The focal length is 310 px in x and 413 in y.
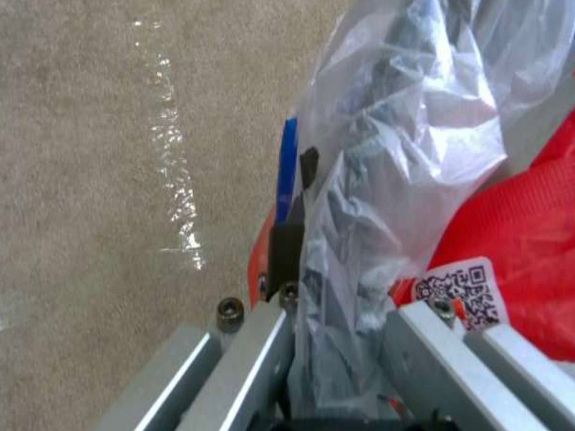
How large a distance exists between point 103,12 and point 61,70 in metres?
0.09

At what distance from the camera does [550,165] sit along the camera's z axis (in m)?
0.13

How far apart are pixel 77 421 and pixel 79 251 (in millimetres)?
136

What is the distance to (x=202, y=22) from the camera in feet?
1.56

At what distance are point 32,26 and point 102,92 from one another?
9.6 centimetres

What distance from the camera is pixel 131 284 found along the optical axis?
0.36m

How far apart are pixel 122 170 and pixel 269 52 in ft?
0.91

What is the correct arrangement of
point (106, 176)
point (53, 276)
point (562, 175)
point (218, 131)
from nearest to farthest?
point (562, 175)
point (53, 276)
point (106, 176)
point (218, 131)

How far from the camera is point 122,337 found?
349mm

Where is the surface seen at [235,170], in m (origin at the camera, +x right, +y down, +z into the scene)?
(-0.076, -0.050, 0.449)

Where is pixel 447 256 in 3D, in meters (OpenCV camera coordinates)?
(0.072, 0.014, 0.138)

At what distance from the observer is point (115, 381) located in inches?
13.30

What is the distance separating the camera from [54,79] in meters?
0.37

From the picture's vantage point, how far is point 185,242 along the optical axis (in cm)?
40.0

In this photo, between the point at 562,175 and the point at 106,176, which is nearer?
the point at 562,175

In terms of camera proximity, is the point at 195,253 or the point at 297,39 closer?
the point at 195,253

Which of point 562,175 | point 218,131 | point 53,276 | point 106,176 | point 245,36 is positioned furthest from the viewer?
point 245,36

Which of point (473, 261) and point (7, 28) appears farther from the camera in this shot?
point (7, 28)

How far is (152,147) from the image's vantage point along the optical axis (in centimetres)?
40.6

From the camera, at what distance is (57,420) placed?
12.23 inches

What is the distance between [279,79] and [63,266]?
1.205 ft

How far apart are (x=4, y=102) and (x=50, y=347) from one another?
0.711 feet

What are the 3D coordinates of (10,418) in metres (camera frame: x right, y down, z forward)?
(-0.272, 0.149, 0.297)
